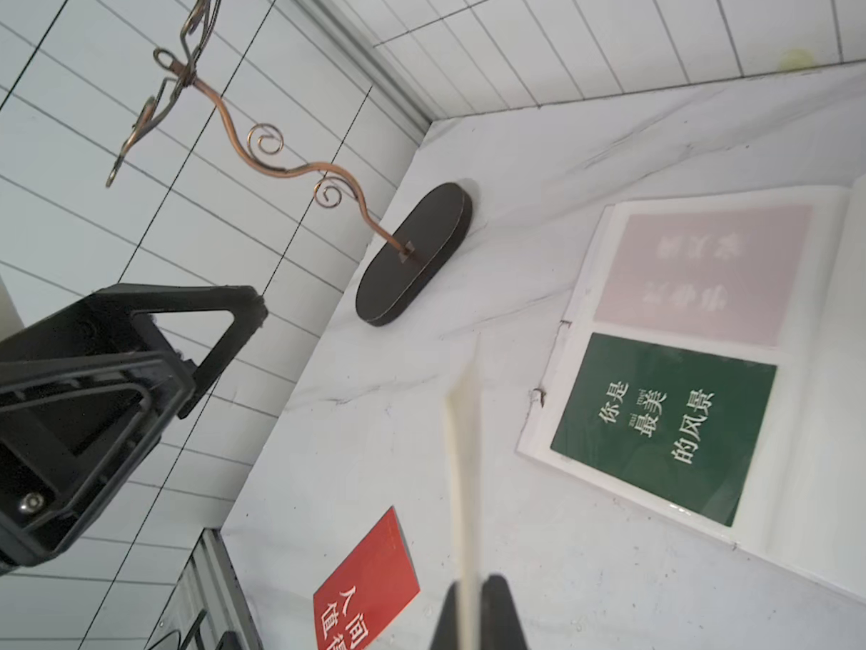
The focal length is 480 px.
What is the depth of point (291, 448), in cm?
69.1
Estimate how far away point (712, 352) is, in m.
0.348
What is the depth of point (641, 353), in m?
0.387
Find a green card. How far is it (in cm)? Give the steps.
Pixel: (664, 413)
Edges: (572, 389), (754, 447)
Apparent span = √((754 − 572)² + (447 − 389)²) = 191 px
Physical span ≈ 14.2 cm
Depth = focal length × physical span ÷ apparent span = 480 × 14.2 ÷ 191 = 35.7 cm
